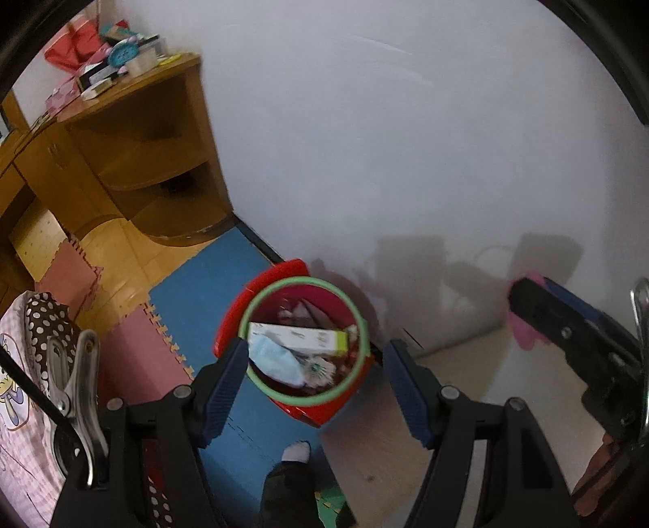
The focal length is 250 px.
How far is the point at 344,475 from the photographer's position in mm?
355

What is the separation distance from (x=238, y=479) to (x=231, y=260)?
3.025 feet

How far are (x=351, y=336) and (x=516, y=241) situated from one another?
35.3cm

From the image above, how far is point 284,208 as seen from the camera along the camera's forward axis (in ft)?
2.178

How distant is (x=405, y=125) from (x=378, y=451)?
1.707ft

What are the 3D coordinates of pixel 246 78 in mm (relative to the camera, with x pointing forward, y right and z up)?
(380, -144, 412)

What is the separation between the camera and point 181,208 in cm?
102.5

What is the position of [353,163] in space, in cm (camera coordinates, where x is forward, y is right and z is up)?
(37.5, 6.3, 18.6)

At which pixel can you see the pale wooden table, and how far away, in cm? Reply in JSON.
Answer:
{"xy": [385, 446], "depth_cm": 36.1}

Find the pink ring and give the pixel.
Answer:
(523, 325)

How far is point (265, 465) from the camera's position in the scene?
0.725m

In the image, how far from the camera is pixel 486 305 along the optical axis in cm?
34.8

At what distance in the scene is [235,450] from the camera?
29.10 inches

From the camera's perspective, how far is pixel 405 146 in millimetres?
284

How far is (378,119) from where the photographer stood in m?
0.281

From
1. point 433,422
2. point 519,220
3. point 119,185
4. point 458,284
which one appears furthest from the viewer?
point 119,185

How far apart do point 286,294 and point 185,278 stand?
69.6 centimetres

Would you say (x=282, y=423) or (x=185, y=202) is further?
(x=185, y=202)

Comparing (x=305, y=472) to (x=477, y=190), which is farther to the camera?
(x=305, y=472)
